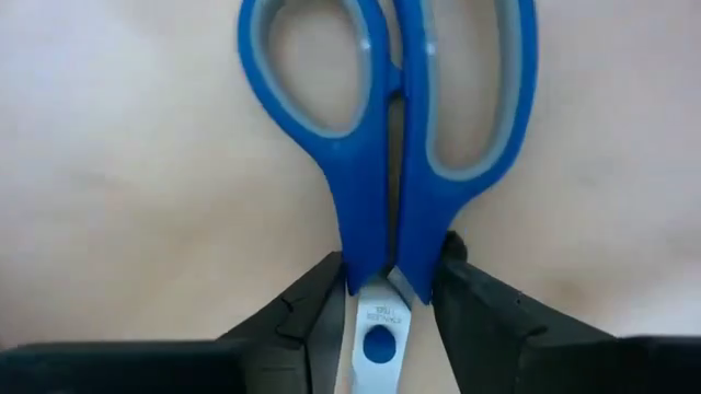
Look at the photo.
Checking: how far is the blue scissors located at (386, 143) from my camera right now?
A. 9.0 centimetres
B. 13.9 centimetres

A

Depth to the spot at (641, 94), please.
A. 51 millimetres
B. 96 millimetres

B

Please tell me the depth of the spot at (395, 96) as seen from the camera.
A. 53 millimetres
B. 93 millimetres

B

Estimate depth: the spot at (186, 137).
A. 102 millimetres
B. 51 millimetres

A

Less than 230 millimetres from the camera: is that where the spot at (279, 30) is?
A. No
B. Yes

B

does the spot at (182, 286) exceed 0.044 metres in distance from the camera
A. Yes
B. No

A

